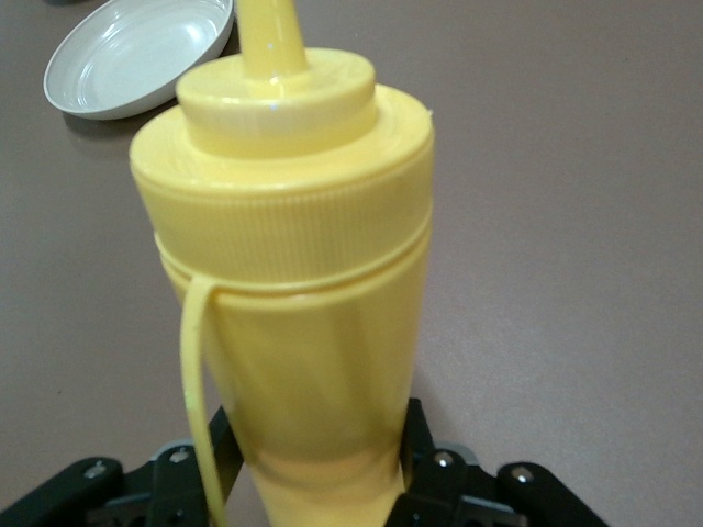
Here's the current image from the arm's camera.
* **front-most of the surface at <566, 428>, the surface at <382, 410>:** the surface at <382, 410>
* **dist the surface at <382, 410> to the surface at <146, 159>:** 3.3 in
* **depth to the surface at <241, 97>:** 3.0 in
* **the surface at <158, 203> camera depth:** 3.1 in
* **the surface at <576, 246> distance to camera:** 8.8 in
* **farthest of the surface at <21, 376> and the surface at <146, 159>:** the surface at <21, 376>
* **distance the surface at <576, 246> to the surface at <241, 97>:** 8.0 in
